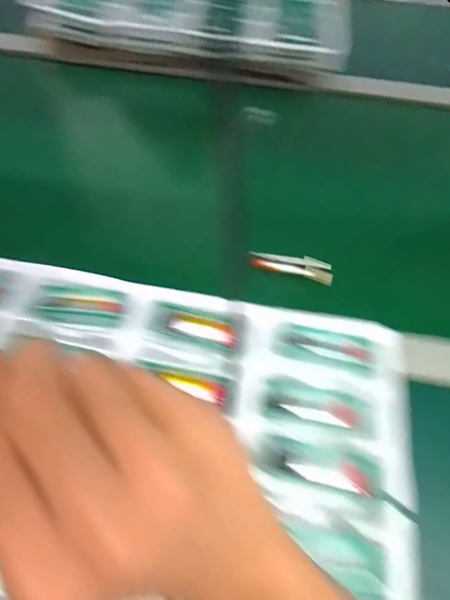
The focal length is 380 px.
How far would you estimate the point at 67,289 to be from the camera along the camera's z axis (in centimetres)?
34.3

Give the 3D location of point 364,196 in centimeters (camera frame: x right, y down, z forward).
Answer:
(24.3, -17.9, 67.7)

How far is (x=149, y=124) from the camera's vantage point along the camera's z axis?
2.329ft

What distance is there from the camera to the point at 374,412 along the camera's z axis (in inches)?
12.24

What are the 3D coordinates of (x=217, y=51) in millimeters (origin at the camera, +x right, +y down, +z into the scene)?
(-13, -383, 589)

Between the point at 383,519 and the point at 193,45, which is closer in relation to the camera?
the point at 383,519

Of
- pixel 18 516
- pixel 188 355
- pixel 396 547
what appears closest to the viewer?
pixel 18 516

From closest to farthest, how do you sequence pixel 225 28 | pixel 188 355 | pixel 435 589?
pixel 188 355 < pixel 435 589 < pixel 225 28

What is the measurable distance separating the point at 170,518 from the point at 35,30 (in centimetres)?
70.2

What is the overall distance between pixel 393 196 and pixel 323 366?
1.537 feet

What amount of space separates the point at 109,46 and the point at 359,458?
0.664 meters

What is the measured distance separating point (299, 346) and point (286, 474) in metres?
0.106

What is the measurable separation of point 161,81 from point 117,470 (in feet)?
2.241

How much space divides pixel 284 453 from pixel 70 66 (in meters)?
0.646

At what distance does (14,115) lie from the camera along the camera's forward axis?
0.665 metres

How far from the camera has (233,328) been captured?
351 millimetres

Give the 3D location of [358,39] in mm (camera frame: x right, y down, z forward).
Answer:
(283, -555, 827)

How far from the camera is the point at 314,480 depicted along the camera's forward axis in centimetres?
28.5

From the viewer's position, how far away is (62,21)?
21.46 inches

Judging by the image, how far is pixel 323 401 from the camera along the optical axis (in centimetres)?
31.4

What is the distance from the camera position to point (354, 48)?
0.839m

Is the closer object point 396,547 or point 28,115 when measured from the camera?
point 396,547

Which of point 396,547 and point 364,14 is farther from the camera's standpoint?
point 364,14
